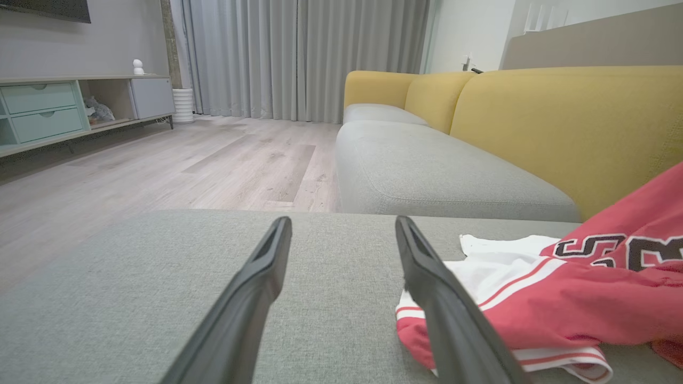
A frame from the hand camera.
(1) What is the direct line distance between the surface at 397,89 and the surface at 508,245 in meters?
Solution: 2.60 m
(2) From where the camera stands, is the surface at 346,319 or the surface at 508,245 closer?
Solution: the surface at 346,319
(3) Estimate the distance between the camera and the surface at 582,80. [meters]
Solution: 0.73 m
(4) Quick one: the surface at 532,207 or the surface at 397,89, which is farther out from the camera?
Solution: the surface at 397,89
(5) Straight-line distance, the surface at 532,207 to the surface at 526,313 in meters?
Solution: 0.58 m
